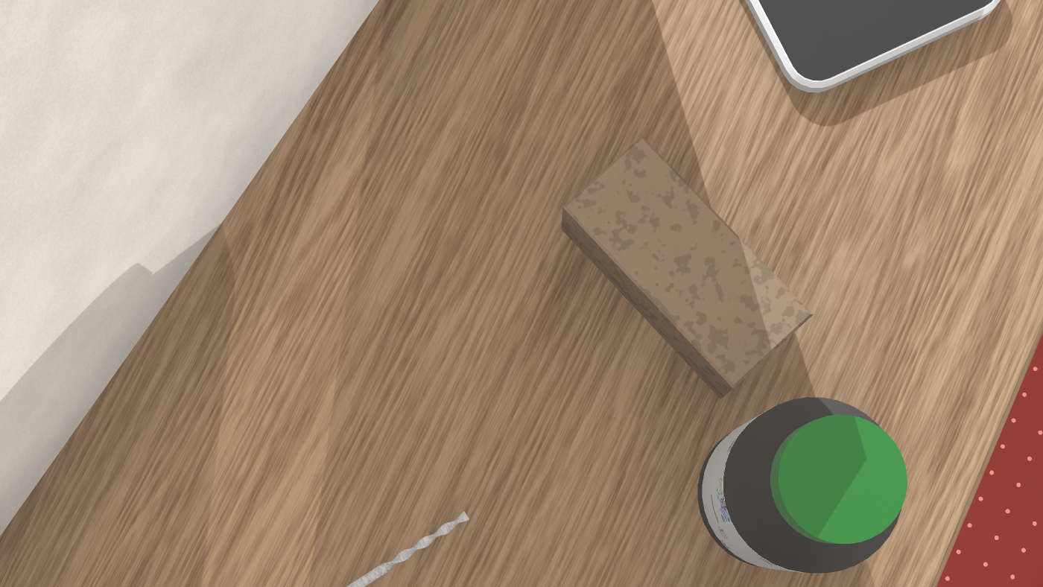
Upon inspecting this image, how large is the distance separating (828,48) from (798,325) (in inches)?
3.84

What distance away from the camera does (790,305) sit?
0.443 meters

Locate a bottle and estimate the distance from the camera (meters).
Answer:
[803, 487], 0.354 meters

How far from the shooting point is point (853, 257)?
47.9 centimetres

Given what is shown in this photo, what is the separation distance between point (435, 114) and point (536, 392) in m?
0.096

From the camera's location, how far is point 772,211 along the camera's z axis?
48.2 cm

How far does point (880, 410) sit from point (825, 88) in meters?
0.104

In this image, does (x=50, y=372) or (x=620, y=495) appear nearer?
(x=50, y=372)

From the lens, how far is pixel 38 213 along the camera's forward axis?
357 mm

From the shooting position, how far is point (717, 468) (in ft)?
1.377

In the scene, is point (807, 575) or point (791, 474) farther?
point (807, 575)

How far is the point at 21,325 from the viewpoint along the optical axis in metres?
0.388

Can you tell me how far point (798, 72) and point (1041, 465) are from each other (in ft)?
2.630

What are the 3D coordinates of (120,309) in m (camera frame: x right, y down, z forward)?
(-0.118, 0.005, 0.447)

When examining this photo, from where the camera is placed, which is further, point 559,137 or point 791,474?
point 559,137

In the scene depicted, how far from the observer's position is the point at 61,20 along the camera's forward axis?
0.313 metres

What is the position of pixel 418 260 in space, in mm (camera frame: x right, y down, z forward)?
(-33, -11, 482)

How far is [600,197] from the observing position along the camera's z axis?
44.9 cm
